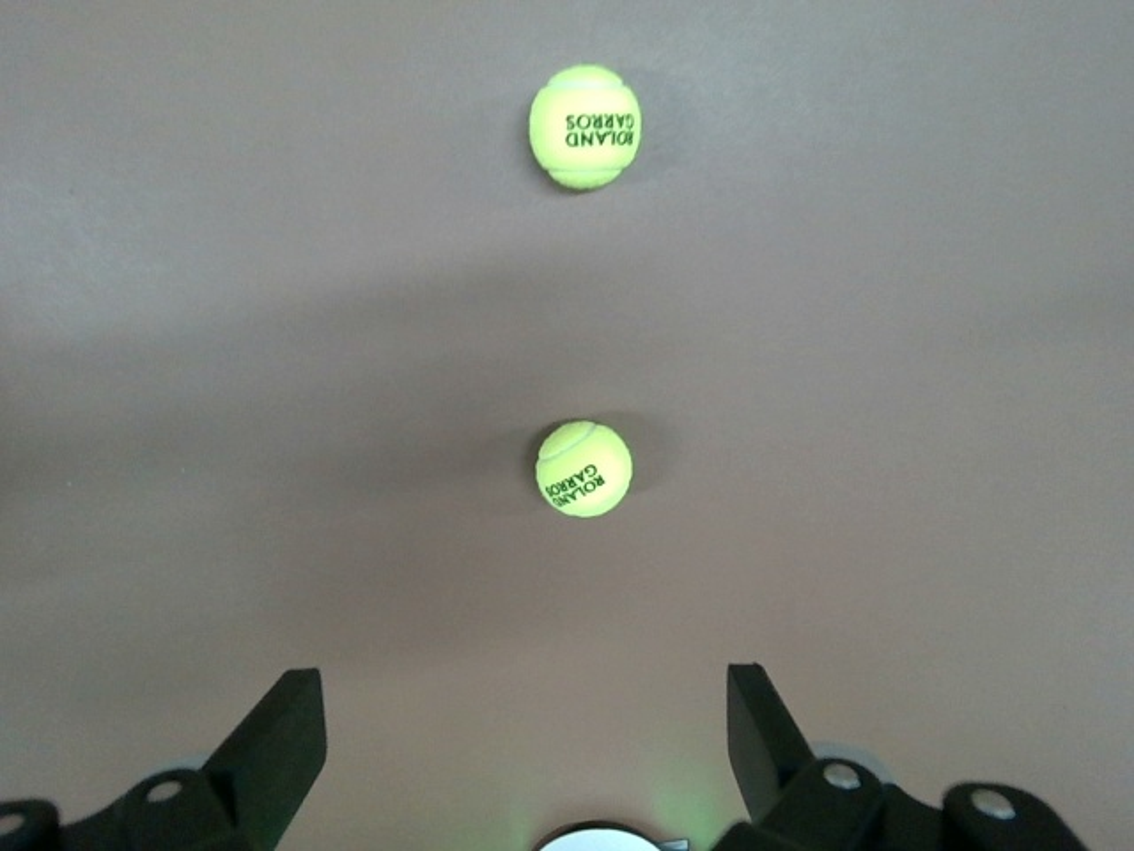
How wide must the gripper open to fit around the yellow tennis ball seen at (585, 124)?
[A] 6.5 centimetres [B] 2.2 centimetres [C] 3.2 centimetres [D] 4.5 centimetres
[A]
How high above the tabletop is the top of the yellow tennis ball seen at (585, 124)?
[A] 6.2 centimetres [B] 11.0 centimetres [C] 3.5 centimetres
[A]
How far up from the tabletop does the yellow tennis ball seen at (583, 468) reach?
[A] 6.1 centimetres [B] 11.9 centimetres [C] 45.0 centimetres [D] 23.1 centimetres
[A]
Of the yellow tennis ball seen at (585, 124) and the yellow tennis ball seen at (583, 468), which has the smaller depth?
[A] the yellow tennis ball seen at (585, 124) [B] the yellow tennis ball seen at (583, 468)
[A]
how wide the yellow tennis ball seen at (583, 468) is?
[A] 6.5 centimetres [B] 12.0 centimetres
[A]
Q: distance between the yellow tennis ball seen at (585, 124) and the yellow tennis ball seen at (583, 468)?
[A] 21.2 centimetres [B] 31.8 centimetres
[A]
